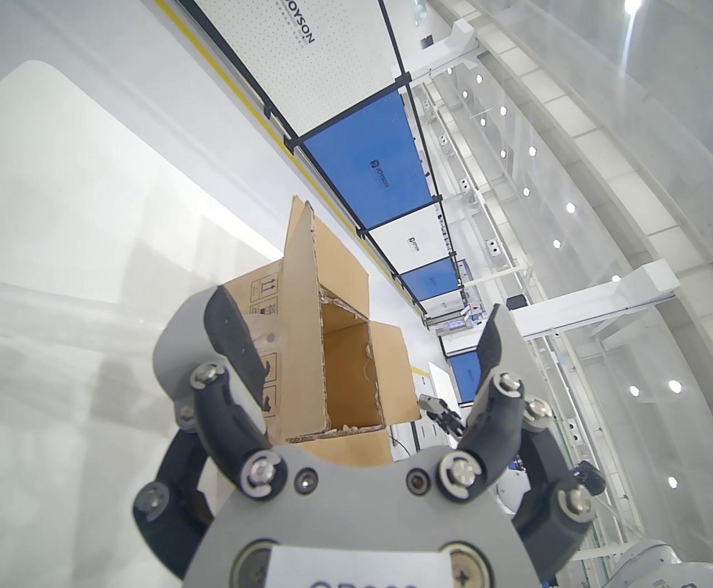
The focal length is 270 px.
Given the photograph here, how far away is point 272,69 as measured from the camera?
1.840 meters

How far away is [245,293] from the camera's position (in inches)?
15.18

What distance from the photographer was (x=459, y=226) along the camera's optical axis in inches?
246.72

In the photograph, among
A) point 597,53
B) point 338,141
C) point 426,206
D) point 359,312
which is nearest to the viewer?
point 359,312

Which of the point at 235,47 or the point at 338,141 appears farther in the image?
the point at 338,141

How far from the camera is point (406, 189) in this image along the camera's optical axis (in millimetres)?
2943

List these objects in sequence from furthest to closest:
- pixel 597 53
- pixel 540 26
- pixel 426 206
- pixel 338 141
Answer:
pixel 540 26
pixel 597 53
pixel 426 206
pixel 338 141

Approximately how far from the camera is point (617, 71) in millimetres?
3630

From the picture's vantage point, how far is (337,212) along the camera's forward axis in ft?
9.802

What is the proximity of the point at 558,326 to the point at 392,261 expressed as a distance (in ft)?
10.723

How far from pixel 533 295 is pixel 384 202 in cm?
474.6

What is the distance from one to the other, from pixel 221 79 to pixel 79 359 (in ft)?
7.164

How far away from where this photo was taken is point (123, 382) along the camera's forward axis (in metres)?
0.286

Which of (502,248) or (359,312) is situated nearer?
(359,312)

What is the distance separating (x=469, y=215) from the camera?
6.204m

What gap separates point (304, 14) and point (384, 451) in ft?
7.806

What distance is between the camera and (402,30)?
5.269 m

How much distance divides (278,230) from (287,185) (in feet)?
1.751

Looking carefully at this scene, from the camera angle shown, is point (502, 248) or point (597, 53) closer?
point (597, 53)

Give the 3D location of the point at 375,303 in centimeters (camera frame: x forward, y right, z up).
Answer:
(331.6, 16.8, -11.2)

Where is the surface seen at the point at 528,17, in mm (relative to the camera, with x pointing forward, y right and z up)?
(4560, 3186, 5329)

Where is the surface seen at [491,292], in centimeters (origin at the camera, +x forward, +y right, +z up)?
(620.8, 302.0, 4.8)

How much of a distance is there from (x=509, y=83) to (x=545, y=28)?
108.0cm
